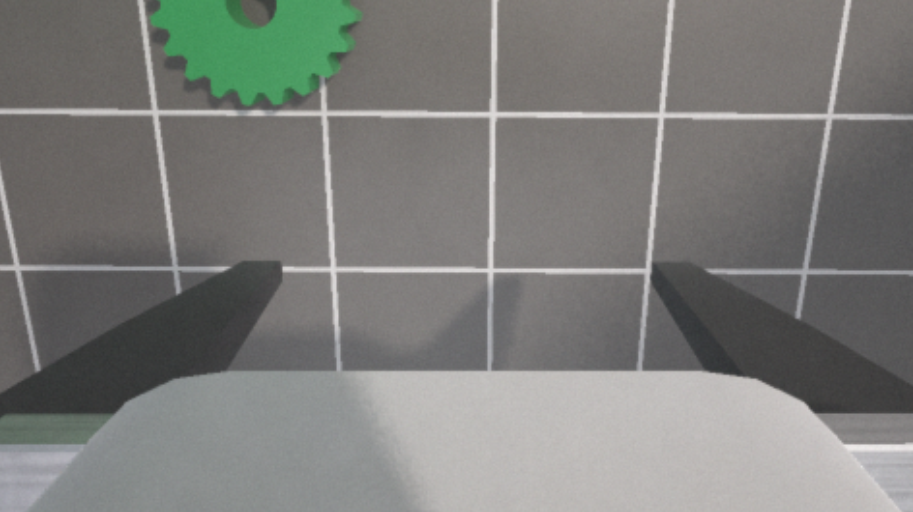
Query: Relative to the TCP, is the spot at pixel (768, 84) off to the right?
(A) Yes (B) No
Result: (A) Yes
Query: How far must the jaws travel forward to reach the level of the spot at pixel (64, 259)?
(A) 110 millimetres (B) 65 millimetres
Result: (B) 65 millimetres
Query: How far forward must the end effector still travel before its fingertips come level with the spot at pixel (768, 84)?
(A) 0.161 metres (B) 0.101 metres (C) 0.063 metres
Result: (C) 0.063 metres
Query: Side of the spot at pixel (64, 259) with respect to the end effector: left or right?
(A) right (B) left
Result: (B) left
